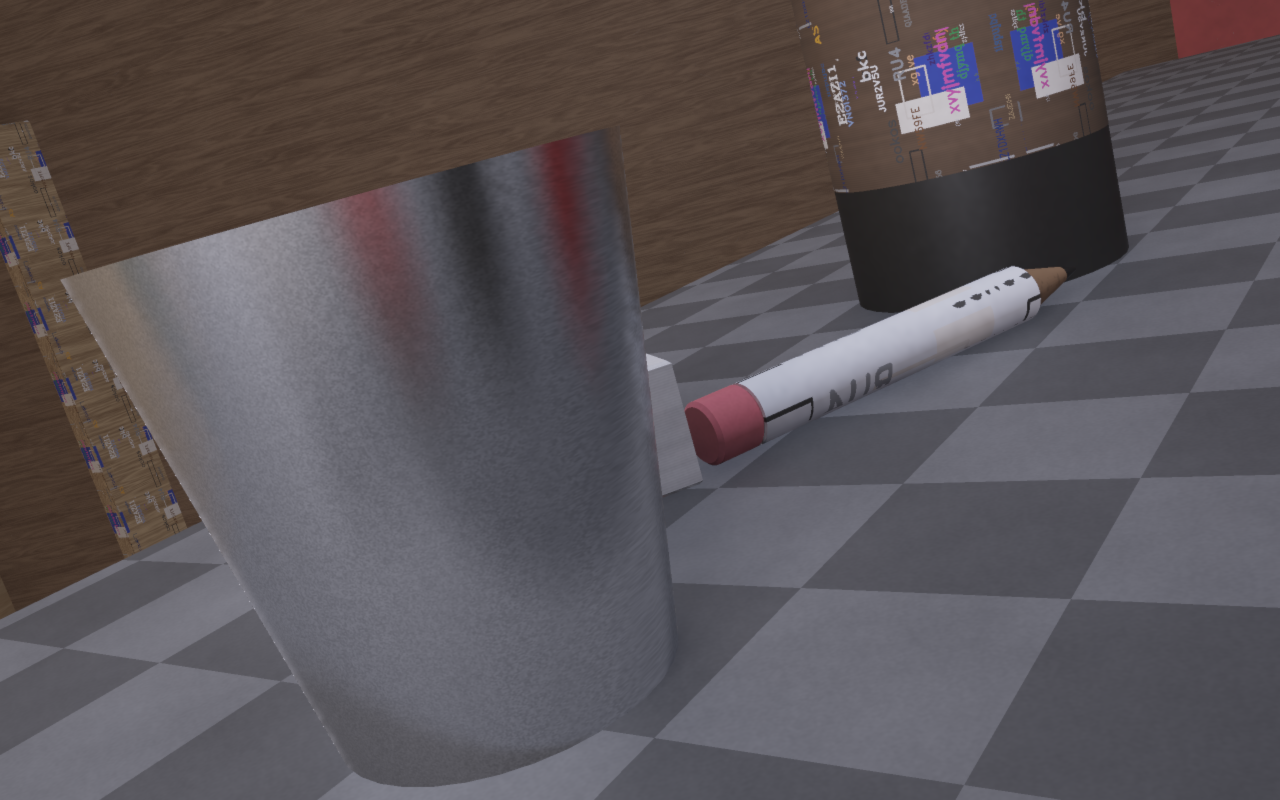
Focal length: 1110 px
Report the point-to-point distance between the marker seen at (865, 361) and the cup seen at (422, 451). Measure in cm. Format: JSON
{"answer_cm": 15.6}
I'd like to know the distance between the spot at (752, 18) and the spot at (662, 776). Measure in cm. Format: JSON
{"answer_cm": 278.0}
Give an estimate of the distance between the spot at (323, 209) and the spot at (1057, 258). Measure in cm. Format: JSON
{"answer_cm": 26.6}
how far away is the cup seen at (422, 451) from the camera in this shot
Measure in cm. Format: JSON
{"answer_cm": 13.0}
How far is the spot at (851, 398) from the spot at (982, 177) in cm? Format: JSON
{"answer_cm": 10.2}
Find the depth of the marker seen at (865, 361). Measure in cm. Format: JSON
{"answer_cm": 26.4}
I'd like to know which is nearer the camera: the spot at (851, 398) or the spot at (323, 209). Format: JSON
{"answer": "spot at (323, 209)"}
